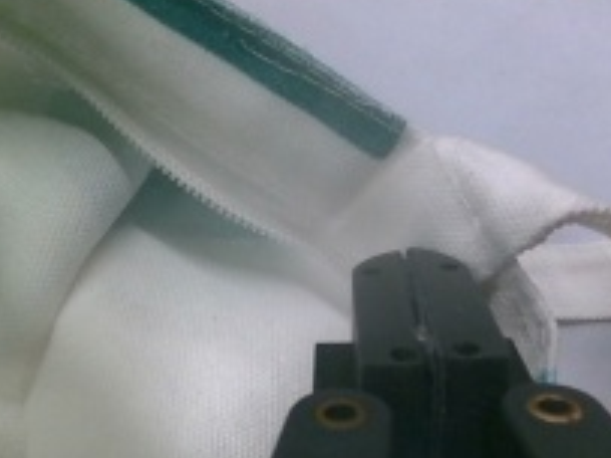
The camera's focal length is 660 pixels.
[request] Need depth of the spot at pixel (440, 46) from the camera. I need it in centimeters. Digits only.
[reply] 24.4
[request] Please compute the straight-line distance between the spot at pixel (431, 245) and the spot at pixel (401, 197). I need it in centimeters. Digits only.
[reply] 1.1
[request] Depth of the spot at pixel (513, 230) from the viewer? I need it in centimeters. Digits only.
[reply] 11.8
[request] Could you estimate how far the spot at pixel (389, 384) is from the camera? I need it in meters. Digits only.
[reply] 0.078
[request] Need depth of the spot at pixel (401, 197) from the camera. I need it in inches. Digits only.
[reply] 4.8
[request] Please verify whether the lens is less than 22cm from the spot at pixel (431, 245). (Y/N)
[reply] Y
